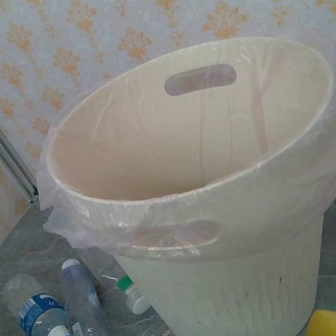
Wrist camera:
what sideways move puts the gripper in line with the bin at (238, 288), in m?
Approximately 0.091 metres right.
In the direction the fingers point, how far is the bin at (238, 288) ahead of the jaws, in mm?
About 171 millimetres.
